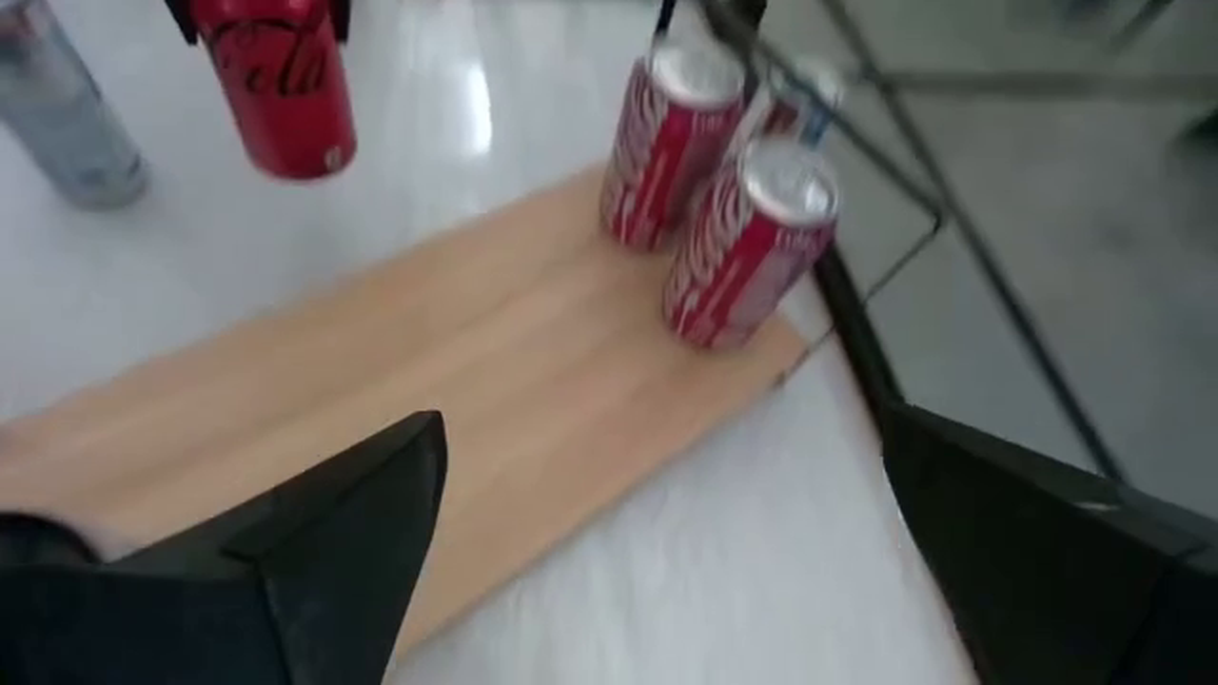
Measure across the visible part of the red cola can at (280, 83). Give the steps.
Physical span ≈ 6.0 cm
Edge pixels: (225, 94), (342, 71)
Span in the image = √((342 − 225)² + (94 − 71)²) = 119 px
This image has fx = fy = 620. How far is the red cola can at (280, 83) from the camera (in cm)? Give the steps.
Depth = focal length × physical span / span in the image = 620 × 6.0 / 119 = 31.3 cm
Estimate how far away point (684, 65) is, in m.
0.325
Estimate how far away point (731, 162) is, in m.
0.306
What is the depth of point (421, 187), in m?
0.468
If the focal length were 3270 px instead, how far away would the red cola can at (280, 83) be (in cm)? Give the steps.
Depth = focal length × physical span / span in the image = 3270 × 6.0 / 119 = 164.9 cm
